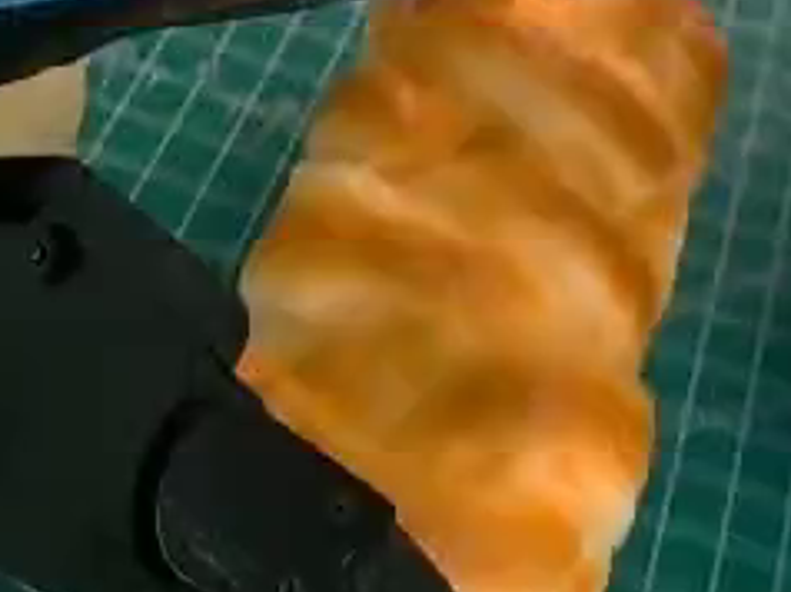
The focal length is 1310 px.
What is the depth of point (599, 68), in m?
0.187
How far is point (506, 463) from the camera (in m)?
0.155
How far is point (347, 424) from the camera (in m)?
0.159
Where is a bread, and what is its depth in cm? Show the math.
Position in the image: (486, 271)
Edge pixels: (247, 259), (651, 340)
Size in pixels = sqrt((651 - 247)^2 + (340 - 259)^2) = 412 px
Actual size: about 5.5 cm
Distance from the camera = focal length * actual size / size in pixels = 1310 * 5.5 / 412 = 17.5 cm
